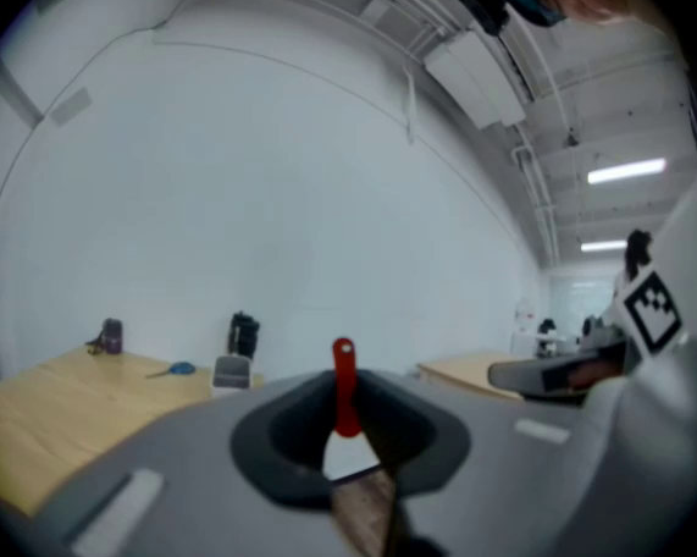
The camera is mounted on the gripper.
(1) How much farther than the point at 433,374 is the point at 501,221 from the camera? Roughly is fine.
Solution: ~1098 mm
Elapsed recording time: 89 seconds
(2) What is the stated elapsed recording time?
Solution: The stated elapsed recording time is 89 seconds.
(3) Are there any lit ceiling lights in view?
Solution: Yes, there are lit ceiling lights at the right of the photo.
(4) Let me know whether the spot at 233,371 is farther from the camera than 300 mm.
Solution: yes
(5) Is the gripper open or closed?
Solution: Closed around an object
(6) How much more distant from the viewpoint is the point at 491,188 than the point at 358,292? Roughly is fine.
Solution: ~1032 mm
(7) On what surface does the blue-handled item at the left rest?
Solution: The blue-handled item rests on the light wooden table.
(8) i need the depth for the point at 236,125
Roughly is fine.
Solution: ~503 mm
